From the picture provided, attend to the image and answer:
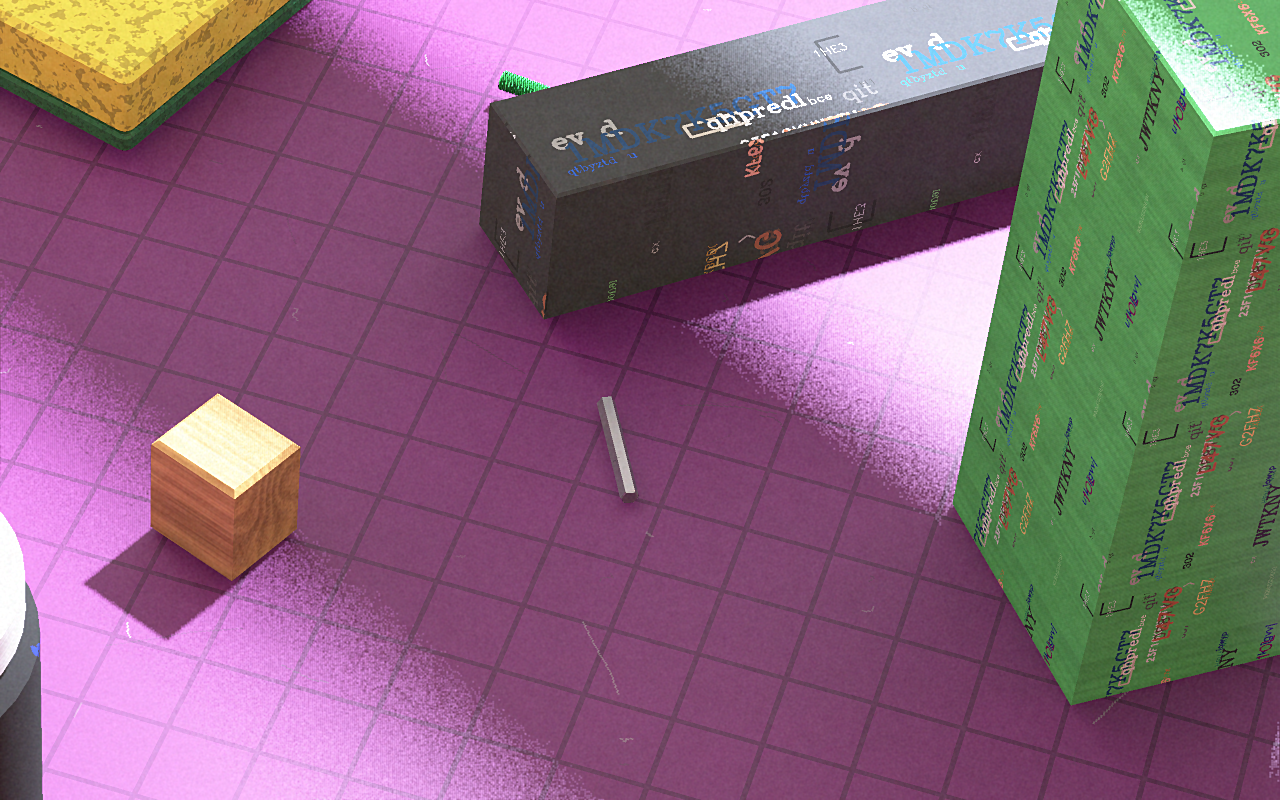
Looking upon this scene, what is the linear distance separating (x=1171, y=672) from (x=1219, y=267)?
145mm

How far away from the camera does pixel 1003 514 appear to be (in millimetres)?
1047

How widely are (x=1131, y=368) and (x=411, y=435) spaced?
210 mm

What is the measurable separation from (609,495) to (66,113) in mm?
200

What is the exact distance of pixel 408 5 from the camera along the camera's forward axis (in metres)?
1.201

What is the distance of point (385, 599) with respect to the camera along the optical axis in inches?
40.77

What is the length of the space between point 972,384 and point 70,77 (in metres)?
0.262

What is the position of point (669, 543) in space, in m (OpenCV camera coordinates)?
(0.008, 0.037, 1.058)

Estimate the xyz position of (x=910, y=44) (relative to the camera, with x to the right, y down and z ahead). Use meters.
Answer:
(0.074, -0.098, 1.138)

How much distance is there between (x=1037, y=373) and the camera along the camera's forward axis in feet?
3.314

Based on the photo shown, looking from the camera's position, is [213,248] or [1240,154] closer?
[1240,154]

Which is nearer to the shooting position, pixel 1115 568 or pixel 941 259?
pixel 1115 568

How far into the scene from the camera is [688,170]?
1098mm

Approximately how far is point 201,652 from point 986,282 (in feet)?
0.838

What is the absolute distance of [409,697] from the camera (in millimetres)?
1013

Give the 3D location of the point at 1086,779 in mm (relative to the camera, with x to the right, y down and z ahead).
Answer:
(110, 93, 1015)

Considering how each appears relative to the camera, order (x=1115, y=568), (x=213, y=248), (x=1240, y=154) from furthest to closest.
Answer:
(x=213, y=248) → (x=1115, y=568) → (x=1240, y=154)

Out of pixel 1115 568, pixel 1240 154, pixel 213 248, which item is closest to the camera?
pixel 1240 154

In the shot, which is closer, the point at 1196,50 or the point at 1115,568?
the point at 1196,50

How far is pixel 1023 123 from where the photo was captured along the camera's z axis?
3.775 feet

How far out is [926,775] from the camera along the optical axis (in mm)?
1011

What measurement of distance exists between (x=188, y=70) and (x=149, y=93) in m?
0.018

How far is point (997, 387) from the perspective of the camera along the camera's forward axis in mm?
1034
